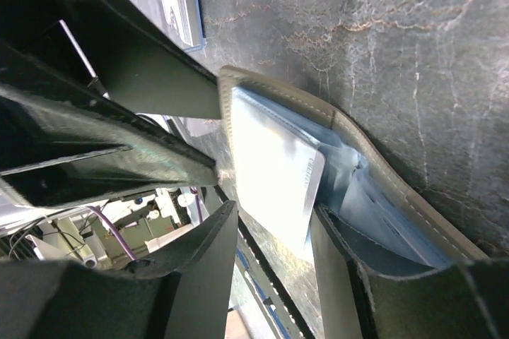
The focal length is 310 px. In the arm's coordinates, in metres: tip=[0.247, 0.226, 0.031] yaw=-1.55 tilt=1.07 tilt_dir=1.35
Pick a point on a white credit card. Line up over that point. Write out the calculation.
White credit card: pixel (278, 162)
Where the gripper would land: (289, 199)
Offset right in the image ≈ -0.008 m
Offset up in the image ≈ 0.019 m
Image right, in the arm's axes = (cos(yaw), sin(yaw)) = (cos(-1.55), sin(-1.55)) = (0.021, -1.000)
Image up, in the arm's axes = (-sin(yaw), cos(yaw)) = (1.000, 0.021)
Move = offset right × image right + offset up × image up = -0.008 × (0.021, -1.000) + 0.019 × (1.000, 0.021) = (0.019, 0.008) m
Goal = tip + move = (0.247, 0.226) + (0.019, 0.008) = (0.266, 0.234) m
Length of the move = √(0.019² + 0.008²) = 0.021 m
Lined up already (within 0.02 m)? 0.021 ≥ 0.02, so no
